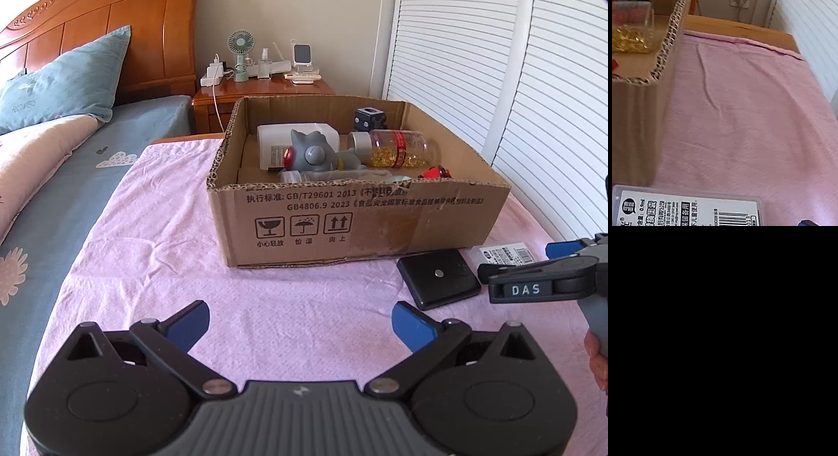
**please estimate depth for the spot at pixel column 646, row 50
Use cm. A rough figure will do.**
24 cm.

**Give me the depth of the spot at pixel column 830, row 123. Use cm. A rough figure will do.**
26 cm.

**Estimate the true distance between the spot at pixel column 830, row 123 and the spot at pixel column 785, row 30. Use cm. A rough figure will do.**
87 cm.

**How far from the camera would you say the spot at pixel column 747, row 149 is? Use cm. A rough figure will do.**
21 cm.

